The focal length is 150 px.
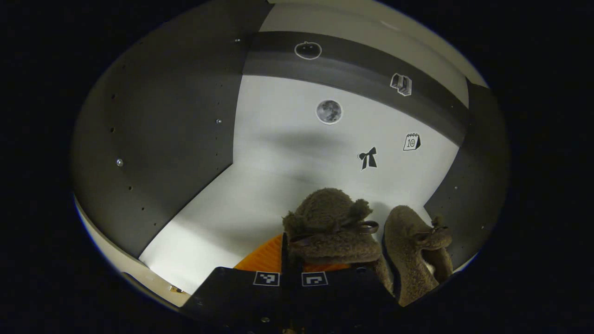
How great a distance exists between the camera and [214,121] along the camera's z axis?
18.1 centimetres

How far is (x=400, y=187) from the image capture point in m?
0.26

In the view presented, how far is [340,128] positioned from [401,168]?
5.94 inches

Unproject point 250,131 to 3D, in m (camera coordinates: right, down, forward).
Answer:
(-0.083, -0.080, 0.260)

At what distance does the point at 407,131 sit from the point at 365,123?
0.267ft

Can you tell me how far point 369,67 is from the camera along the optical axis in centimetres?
15.2

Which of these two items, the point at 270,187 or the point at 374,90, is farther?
the point at 270,187

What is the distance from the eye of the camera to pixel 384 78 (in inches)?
6.16

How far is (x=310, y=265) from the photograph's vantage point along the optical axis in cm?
8.0

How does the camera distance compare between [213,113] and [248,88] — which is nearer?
[213,113]

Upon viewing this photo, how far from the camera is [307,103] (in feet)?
0.70

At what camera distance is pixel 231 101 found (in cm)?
20.5

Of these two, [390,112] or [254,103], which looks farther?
[254,103]

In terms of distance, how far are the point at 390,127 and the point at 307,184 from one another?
19.6 cm

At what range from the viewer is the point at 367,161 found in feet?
0.81

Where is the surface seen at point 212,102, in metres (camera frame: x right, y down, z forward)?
(-0.112, -0.102, 0.159)

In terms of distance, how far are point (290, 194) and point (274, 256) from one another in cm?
15.8
